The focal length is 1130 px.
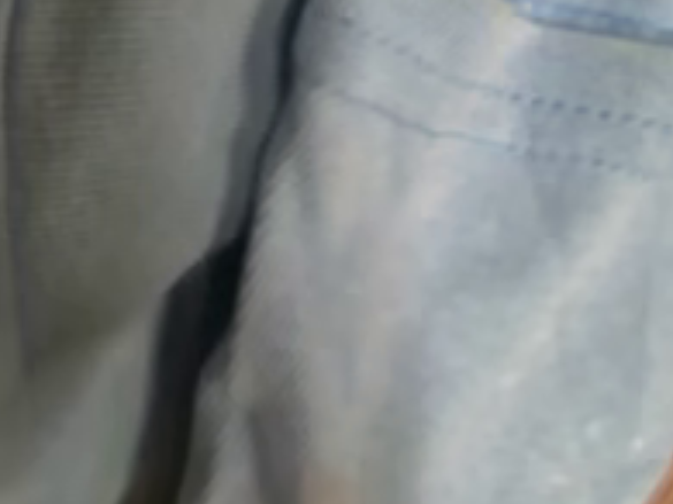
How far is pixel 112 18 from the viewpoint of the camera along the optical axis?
0.101 m

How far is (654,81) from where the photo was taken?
136 mm

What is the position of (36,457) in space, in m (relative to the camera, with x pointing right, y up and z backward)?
(-0.033, -0.022, -0.121)

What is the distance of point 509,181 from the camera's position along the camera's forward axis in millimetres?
136

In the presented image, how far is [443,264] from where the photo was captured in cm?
13.5

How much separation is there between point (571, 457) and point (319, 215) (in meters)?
0.055

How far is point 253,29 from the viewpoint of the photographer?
109 mm

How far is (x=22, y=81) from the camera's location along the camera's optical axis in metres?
0.102

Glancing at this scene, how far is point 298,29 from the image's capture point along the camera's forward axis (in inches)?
4.36

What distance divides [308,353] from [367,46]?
35 millimetres

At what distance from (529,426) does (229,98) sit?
6.3 centimetres

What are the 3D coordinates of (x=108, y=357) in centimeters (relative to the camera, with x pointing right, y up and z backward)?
(-2.5, -1.1, -11.9)

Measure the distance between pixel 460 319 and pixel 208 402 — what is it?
0.107ft

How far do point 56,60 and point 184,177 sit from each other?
0.059ft

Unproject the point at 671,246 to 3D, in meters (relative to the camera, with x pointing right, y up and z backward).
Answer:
(0.041, 0.001, -0.147)

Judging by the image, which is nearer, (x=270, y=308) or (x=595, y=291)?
(x=270, y=308)

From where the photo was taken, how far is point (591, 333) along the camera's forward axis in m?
0.147

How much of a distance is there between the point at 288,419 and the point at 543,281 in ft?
0.121

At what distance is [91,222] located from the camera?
0.356ft
